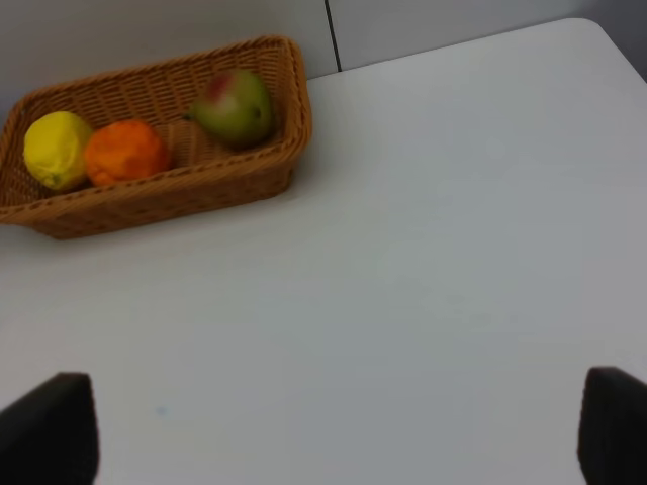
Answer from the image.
Find the depth of the light tan basket located at (151, 192). Measure in m. Tell me briefly.
Answer: About 0.499 m from the camera.
Is the spot at (475, 61) less than 1 m from the camera? Reply YES or NO.
Answer: YES
Depth comparison between the spot at (311, 370) and the spot at (594, 147): which is farther? Tell me briefly.
Answer: The spot at (594, 147), I'd say.
What's the spatial distance between the spot at (475, 61) and the light tan basket located at (151, 192)? Measure in m. Tell me briefly.
Answer: Somewhere around 0.354 m.
The spot at (465, 274): more than 0.2 m from the lens or not? Reply YES or NO.
Answer: YES
